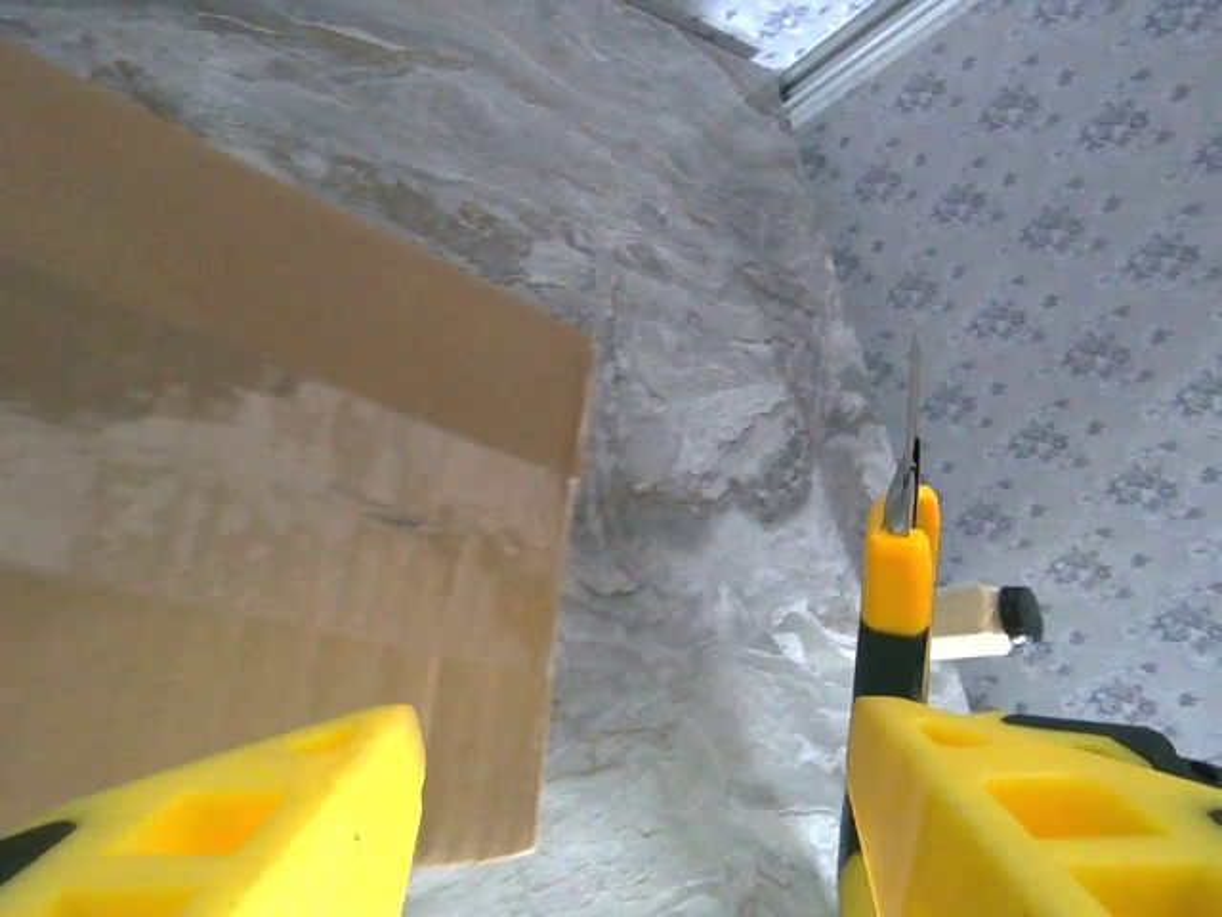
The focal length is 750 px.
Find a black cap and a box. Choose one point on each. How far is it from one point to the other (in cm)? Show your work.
Black cap: pixel (1016, 600), depth ≈ 52.3 cm
Box: pixel (291, 444), depth ≈ 14.6 cm
Offset in the image plane ≈ 35.8 cm
Depth offset = 52.3 − 14.6 = 37.7 cm
Total distance = √(offset in the image plane² + depth offset²) = √(35.8² + 37.7²) = 52.0 cm
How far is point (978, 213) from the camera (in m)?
0.683
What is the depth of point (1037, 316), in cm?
65.7
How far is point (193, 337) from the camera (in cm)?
13.9
